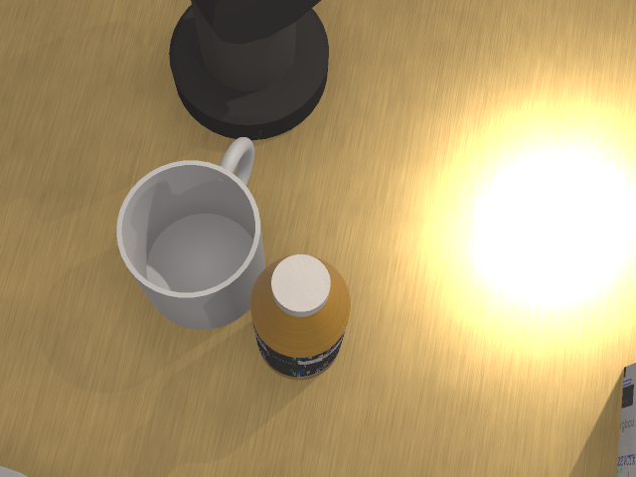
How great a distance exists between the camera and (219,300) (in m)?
0.54

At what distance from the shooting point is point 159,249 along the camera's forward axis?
617 millimetres

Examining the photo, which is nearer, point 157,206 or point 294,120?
point 157,206

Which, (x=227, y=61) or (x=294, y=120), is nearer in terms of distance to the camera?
(x=227, y=61)

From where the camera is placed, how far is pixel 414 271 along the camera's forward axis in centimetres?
62.2

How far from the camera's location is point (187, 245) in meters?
0.62

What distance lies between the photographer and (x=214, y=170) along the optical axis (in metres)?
0.54

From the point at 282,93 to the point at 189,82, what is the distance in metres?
0.07

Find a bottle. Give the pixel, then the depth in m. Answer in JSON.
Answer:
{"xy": [299, 315], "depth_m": 0.461}

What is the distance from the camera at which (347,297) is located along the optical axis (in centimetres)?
49.9

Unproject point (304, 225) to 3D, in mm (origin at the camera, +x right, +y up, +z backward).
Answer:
(-9, 9, -629)

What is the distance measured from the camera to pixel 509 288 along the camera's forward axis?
0.62 meters

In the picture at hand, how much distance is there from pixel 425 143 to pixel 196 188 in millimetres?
176

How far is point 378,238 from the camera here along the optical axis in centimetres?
62.8

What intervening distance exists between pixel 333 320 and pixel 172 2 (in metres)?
0.32

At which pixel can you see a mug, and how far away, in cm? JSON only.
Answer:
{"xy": [195, 238], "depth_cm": 62.0}

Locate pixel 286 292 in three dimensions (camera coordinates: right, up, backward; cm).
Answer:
(-1.6, -2.7, -45.4)

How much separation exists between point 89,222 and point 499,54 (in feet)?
1.06
